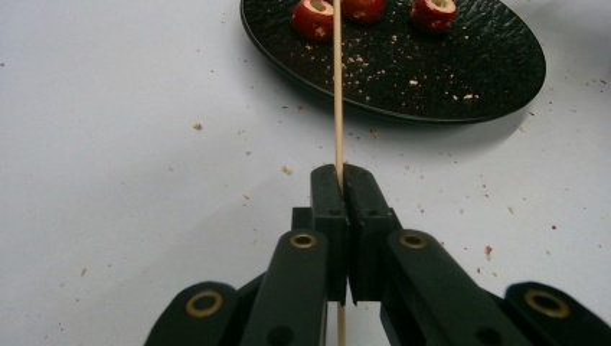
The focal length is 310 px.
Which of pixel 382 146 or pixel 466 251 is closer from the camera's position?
pixel 466 251

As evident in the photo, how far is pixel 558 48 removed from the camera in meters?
0.26

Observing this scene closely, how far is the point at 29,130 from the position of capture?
0.15 m

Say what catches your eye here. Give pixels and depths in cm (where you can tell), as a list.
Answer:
- skewer [339,87]
- plate [434,80]: 20.0 cm

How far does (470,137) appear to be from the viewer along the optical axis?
0.19 metres

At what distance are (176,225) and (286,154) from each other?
0.06 metres

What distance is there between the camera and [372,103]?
163 mm

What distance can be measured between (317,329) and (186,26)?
9.08 inches

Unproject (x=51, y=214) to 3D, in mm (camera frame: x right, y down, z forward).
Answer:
(-108, 17, 131)

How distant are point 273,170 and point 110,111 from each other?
0.10 metres

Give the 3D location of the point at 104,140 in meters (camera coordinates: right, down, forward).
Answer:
(-0.101, -0.016, 0.156)

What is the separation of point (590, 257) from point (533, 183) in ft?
0.14

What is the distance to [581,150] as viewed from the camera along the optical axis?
0.629ft

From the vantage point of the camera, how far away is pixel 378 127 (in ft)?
0.60

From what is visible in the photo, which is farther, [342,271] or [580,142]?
[580,142]

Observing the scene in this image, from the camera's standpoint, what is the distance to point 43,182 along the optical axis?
5.48 inches

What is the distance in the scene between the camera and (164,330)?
5.1 centimetres

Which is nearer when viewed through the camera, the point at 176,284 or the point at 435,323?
the point at 435,323
